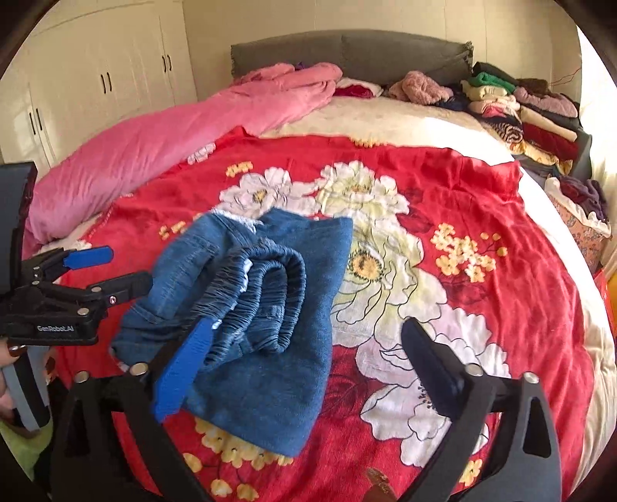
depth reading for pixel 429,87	1104 mm
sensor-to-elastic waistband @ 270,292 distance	186 mm
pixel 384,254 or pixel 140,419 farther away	pixel 384,254
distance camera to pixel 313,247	234 mm
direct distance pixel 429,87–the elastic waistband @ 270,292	1671 mm
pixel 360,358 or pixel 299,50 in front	pixel 360,358
